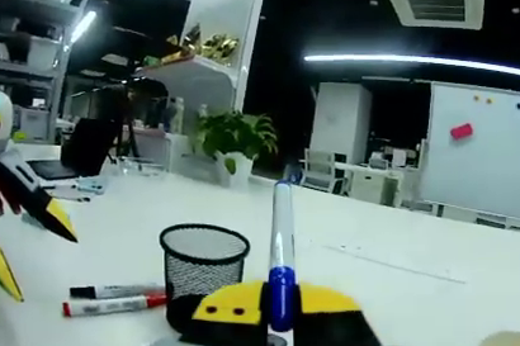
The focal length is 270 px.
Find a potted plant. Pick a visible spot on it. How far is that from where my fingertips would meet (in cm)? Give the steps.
Where the fingertips would meet: pixel (306, 263), depth ≈ 12.8 cm
Potted plant: pixel (235, 137), depth ≈ 97.4 cm
Ahead = object depth - fingertip depth = 97.4 - 12.8 = 84.6 cm
Right of the fingertips ≈ -19.2 cm
Down from the fingertips ≈ -11.7 cm
Straight-line distance = √(ahead² + right² + down²) = √(84.6² + (-19.2)² + (-11.7)²) = 87.5 cm
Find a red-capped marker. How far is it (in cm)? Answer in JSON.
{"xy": [130, 304], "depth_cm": 21.7}
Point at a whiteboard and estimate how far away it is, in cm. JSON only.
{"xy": [477, 169], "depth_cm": 99.8}
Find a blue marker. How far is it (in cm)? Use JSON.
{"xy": [282, 242], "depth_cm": 14.3}
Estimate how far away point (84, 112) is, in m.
5.402
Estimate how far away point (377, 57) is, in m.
3.843
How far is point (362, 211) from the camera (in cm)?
91.9
